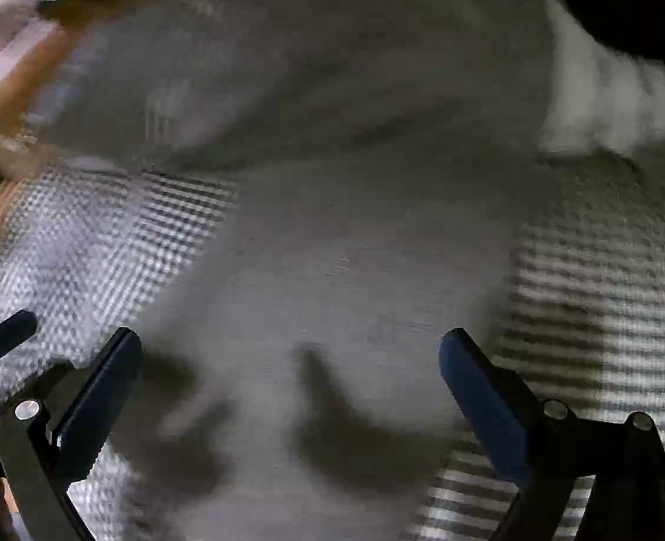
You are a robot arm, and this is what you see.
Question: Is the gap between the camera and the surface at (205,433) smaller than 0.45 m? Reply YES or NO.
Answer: YES

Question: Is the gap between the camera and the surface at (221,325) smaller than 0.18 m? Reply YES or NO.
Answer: NO

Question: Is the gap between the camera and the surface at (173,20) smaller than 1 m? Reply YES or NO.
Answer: YES

